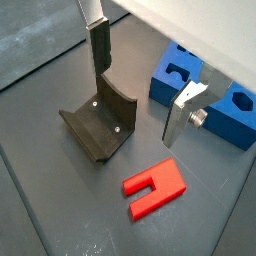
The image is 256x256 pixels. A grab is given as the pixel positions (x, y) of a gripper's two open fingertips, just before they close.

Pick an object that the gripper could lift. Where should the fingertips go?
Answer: [[144, 165], [163, 215]]

